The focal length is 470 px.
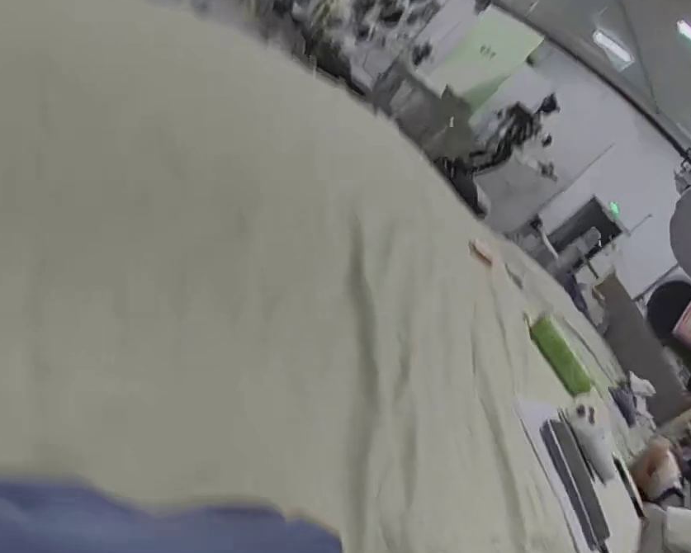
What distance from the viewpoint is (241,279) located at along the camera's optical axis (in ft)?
0.999

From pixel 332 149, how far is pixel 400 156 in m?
0.382

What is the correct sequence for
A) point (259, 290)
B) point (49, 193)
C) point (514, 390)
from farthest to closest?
1. point (514, 390)
2. point (259, 290)
3. point (49, 193)

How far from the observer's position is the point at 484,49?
5280mm

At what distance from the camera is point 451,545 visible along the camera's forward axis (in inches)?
11.06

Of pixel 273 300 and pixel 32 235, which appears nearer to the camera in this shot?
pixel 32 235

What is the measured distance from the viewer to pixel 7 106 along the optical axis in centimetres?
25.8

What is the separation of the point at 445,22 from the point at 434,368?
7712 millimetres

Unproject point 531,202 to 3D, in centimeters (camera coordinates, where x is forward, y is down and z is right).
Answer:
(483.3, -84.5, 197.8)

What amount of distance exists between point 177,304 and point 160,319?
17 mm

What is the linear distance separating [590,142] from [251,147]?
16.470 ft

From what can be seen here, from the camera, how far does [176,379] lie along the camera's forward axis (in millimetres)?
212

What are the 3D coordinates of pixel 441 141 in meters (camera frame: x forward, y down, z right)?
(5.468, -1.610, 1.160)

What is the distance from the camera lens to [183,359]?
0.224m

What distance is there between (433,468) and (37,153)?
1.134 feet

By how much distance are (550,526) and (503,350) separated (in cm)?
24.8

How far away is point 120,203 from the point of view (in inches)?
10.64

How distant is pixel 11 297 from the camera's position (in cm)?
17.3

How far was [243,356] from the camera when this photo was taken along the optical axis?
256 millimetres

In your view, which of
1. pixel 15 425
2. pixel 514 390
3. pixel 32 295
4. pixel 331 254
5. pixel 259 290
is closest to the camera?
pixel 15 425

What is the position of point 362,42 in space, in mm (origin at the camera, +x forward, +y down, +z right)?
(4793, -2539, 295)

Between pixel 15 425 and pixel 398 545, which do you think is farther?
pixel 398 545
